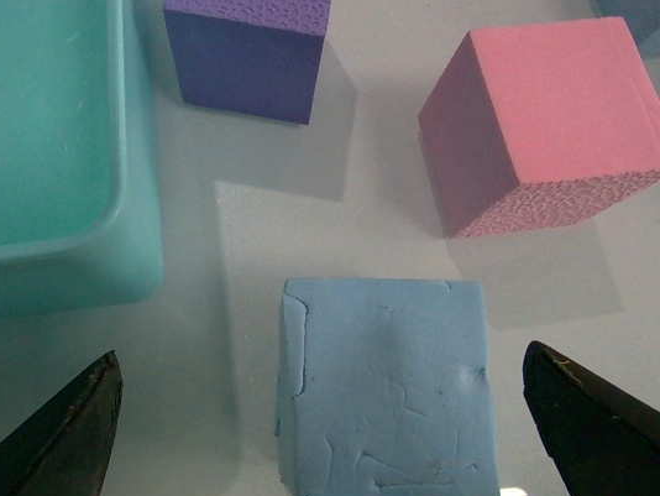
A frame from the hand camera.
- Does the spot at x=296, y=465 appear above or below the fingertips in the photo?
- below
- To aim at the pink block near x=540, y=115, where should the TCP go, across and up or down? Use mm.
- 85 mm right / 24 mm up
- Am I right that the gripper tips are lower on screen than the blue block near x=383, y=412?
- no
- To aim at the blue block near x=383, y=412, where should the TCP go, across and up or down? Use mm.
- 24 mm right / 37 mm down
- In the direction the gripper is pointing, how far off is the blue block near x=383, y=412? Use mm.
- 16 mm
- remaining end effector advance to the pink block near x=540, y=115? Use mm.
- 87 mm
